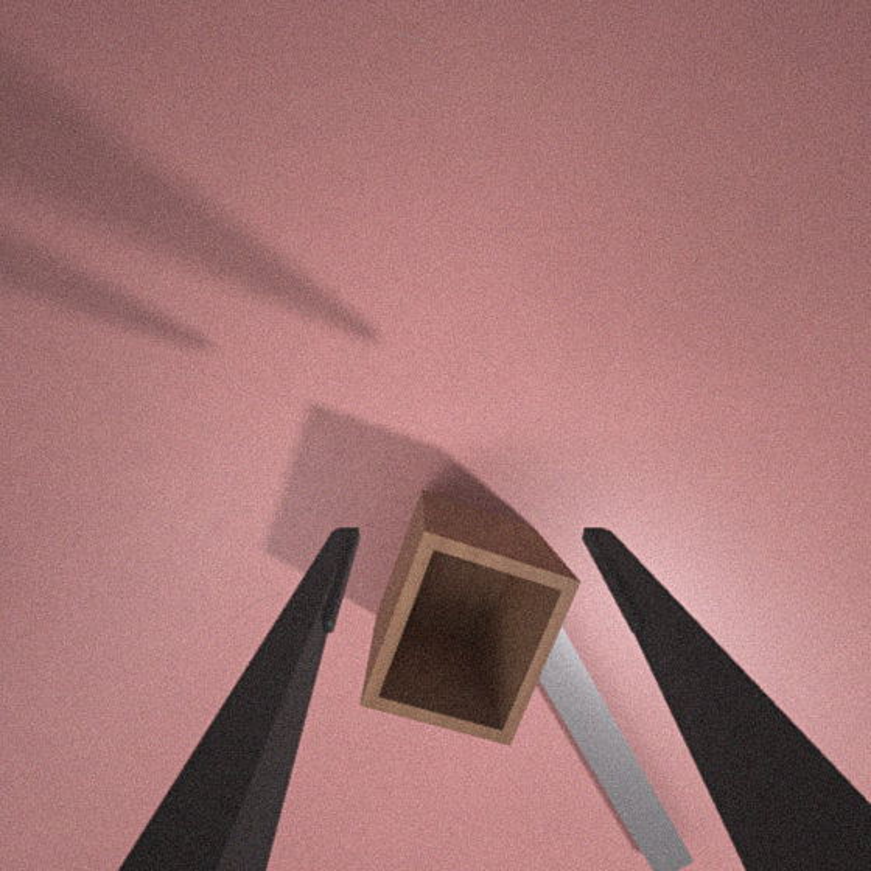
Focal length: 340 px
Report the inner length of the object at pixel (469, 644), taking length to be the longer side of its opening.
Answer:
0.062 m
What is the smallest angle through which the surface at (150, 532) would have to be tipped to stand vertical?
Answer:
90°
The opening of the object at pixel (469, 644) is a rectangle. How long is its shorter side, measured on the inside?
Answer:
0.051 m
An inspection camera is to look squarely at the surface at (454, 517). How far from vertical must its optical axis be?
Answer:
90°
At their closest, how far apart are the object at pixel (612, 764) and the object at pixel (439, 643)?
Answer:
0.004 m
